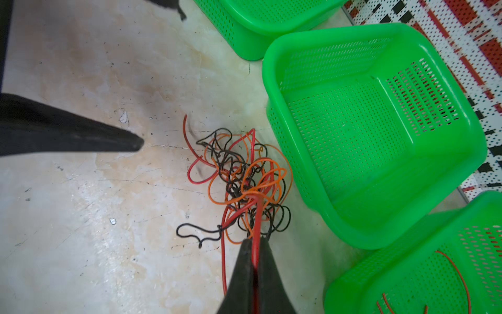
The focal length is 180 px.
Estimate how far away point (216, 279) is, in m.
0.225
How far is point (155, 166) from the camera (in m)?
0.239
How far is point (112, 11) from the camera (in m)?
0.280
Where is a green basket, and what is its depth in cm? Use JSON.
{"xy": [374, 120], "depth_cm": 37.3}
